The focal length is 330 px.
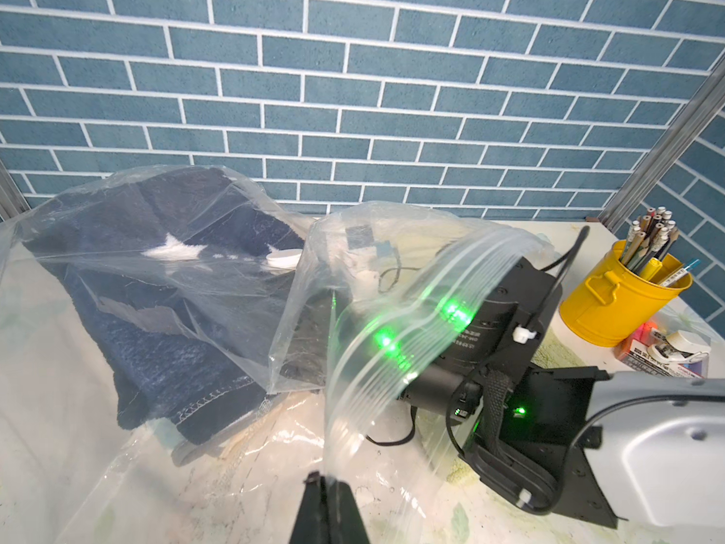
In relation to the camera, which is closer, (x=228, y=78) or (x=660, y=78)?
(x=228, y=78)

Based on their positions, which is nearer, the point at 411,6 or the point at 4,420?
the point at 4,420

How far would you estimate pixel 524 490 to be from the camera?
0.676ft

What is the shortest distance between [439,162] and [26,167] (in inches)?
27.36

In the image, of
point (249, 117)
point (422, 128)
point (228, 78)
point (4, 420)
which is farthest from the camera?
point (422, 128)

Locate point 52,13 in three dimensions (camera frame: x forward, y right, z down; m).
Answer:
(0.387, -0.386, -0.301)

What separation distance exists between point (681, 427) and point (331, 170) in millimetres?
539

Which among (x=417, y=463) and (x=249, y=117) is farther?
(x=249, y=117)

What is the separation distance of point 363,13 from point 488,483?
20.68 inches

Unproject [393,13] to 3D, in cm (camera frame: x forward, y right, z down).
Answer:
(47.7, 3.7, -32.4)

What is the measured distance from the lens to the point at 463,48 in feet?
1.722

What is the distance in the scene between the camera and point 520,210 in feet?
2.468

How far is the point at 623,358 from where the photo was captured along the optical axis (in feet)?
1.644

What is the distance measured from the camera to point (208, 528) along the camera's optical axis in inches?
10.34

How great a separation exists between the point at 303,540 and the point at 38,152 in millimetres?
683

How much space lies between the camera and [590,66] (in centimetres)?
58.6

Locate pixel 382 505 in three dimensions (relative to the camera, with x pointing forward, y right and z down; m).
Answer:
(0.310, 0.018, 0.216)

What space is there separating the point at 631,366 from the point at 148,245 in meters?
0.652

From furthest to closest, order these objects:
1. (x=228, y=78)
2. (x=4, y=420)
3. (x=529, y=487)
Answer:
(x=228, y=78) → (x=4, y=420) → (x=529, y=487)

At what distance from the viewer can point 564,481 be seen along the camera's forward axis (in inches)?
7.61

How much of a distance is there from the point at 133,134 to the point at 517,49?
0.596 metres

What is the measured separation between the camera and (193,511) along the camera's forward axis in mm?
268

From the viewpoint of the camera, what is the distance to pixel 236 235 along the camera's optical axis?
36.7 centimetres
